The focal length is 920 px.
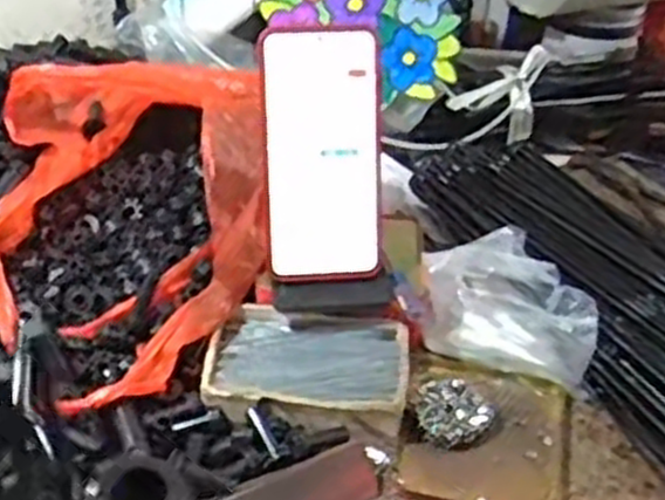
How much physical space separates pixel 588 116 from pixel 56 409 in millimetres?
595

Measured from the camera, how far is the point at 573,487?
575 millimetres

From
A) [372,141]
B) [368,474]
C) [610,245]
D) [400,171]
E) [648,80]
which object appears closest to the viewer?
[368,474]

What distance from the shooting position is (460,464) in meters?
0.579

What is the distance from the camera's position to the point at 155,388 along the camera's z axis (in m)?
0.568

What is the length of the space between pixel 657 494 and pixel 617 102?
449mm

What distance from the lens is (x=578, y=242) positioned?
70.1cm

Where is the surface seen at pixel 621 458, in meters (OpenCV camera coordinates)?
(0.184, 0.133, 0.593)

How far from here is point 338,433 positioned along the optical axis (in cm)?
57.1

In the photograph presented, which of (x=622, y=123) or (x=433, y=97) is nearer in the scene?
(x=433, y=97)

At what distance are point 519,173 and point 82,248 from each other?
0.362 meters

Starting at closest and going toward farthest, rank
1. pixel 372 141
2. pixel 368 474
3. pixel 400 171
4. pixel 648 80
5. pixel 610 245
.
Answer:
1. pixel 368 474
2. pixel 372 141
3. pixel 610 245
4. pixel 400 171
5. pixel 648 80

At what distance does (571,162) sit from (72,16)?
49.9 centimetres

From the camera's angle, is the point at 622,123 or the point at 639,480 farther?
the point at 622,123

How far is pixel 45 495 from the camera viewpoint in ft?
1.703

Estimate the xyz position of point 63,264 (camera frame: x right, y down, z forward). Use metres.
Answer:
(-0.187, 0.010, 0.636)

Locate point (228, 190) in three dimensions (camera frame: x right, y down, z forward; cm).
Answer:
(-7.4, -4.2, 65.7)

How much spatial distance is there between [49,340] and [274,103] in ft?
0.694

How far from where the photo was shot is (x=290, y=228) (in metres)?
0.618

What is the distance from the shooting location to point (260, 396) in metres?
0.572

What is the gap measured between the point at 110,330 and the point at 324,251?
0.152 m

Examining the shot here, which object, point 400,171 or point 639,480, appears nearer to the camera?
point 639,480

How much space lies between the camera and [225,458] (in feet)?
1.810
